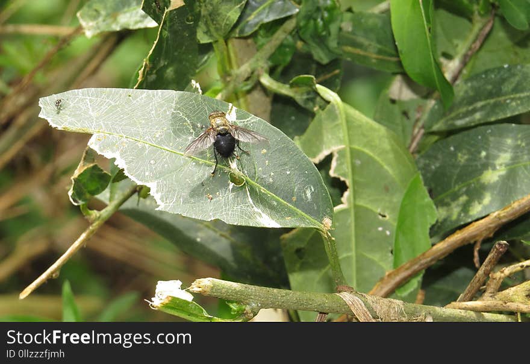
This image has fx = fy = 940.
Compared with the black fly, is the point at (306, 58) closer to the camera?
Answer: Nope.
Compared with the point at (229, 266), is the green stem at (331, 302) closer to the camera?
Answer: Yep.
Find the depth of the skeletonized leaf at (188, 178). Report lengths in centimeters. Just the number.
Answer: 23.3
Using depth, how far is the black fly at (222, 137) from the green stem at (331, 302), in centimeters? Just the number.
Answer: 4.9
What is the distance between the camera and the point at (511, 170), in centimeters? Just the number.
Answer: 26.3
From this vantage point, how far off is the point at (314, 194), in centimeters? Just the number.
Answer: 24.2
